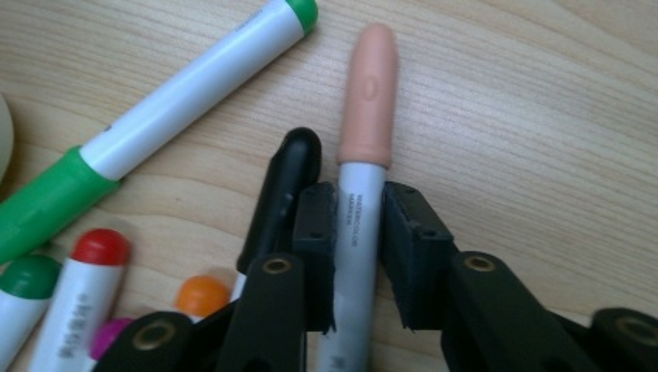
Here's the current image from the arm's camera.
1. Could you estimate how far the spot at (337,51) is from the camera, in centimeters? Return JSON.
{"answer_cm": 12.2}
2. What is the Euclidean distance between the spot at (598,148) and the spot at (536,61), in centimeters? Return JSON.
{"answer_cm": 3.7}
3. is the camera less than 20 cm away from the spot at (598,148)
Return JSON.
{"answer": true}
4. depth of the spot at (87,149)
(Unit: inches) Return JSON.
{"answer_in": 4.0}
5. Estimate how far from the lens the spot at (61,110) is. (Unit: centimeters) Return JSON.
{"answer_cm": 12.1}
